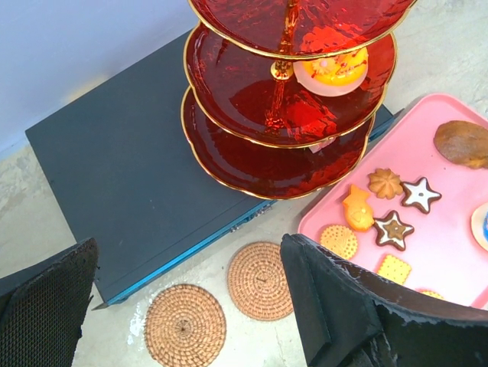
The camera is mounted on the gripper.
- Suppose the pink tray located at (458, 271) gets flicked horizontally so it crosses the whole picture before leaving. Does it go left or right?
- left
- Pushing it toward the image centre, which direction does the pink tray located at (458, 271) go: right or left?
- left
